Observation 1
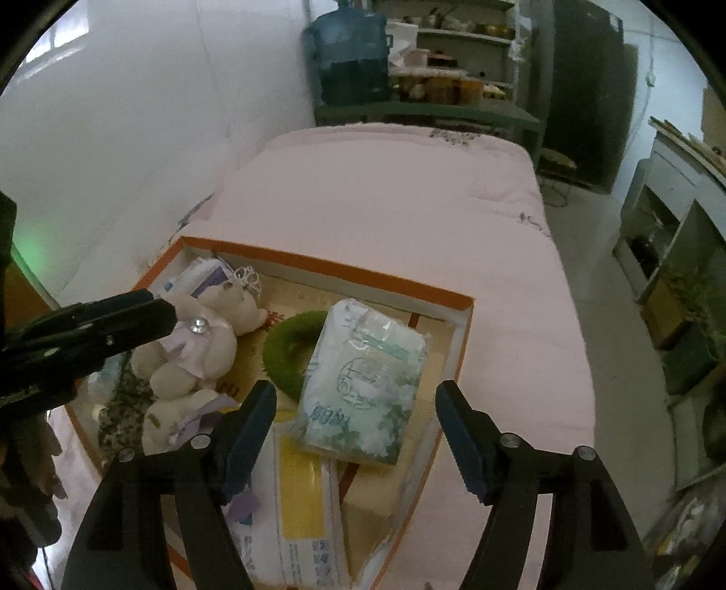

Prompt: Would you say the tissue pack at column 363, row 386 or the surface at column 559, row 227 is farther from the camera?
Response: the surface at column 559, row 227

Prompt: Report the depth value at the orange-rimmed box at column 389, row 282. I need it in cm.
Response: about 18.6 centimetres

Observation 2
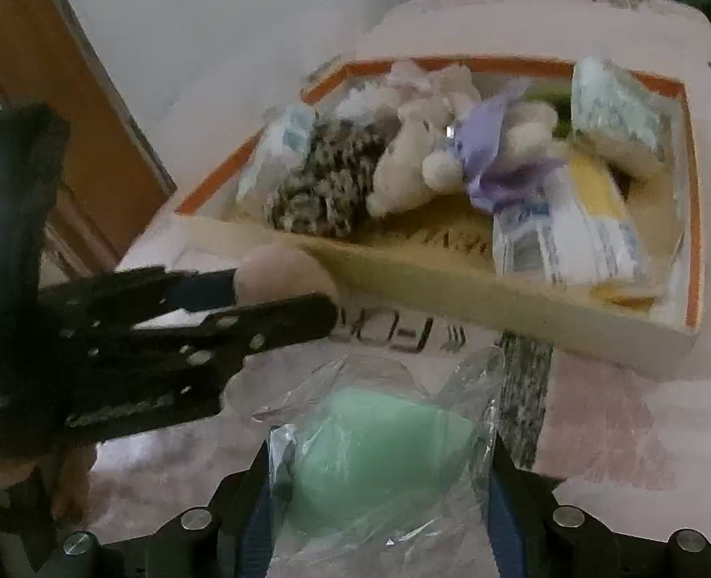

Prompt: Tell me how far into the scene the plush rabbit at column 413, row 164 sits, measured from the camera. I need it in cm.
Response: about 20.2 centimetres

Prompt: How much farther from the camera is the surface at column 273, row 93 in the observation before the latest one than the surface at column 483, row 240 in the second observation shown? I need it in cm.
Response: 35.2 centimetres

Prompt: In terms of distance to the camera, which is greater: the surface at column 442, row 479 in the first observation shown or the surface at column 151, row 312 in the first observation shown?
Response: the surface at column 442, row 479 in the first observation shown

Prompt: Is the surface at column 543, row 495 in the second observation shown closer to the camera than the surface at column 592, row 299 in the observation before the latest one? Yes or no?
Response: yes

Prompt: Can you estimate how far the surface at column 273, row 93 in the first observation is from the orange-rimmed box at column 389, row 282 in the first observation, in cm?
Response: about 71.0 centimetres

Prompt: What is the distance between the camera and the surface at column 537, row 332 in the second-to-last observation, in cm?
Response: about 18.5 centimetres

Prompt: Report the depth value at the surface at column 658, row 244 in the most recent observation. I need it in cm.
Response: about 16.4 centimetres

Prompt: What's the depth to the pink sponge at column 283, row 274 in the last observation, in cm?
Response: about 18.4 centimetres

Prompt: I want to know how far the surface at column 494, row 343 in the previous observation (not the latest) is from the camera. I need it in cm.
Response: about 18.5 centimetres

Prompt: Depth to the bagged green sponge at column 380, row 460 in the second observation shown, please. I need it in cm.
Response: about 8.7 centimetres

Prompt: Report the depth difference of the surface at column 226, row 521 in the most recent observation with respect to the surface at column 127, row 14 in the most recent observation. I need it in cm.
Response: about -21.4 centimetres

